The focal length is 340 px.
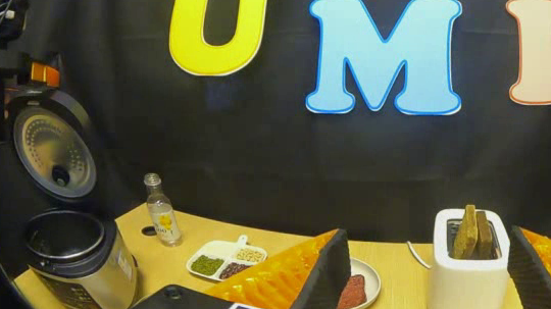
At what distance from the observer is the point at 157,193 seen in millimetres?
775

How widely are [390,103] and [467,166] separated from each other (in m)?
0.270

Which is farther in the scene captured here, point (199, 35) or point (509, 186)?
point (199, 35)

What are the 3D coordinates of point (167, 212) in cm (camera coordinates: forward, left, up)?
(78.6, 28.5, -16.7)

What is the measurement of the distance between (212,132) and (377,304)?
63.2cm

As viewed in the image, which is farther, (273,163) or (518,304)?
(273,163)

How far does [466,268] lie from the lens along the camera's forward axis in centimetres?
38.7

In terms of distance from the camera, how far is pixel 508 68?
0.613m

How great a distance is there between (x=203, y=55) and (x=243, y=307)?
859 mm

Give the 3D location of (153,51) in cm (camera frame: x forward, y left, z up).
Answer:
(91.2, 40.1, 31.0)

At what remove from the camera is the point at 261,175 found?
35.69 inches

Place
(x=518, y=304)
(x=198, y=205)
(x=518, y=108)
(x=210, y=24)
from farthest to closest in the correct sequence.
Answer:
(x=198, y=205)
(x=210, y=24)
(x=518, y=108)
(x=518, y=304)

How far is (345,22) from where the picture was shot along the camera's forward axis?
72.7 cm

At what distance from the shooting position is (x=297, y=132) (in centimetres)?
83.9

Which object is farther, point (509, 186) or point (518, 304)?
point (509, 186)

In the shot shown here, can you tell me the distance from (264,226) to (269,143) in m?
0.283

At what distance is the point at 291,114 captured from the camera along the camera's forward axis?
0.833 meters

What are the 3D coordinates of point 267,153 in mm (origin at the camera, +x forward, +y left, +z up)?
(882, 21, 2)

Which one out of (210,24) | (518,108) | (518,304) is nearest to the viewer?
(518,304)

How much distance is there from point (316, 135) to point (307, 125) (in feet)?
0.114

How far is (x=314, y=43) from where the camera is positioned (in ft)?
2.522

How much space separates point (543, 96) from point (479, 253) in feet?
1.741

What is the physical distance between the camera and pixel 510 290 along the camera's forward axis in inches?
18.15
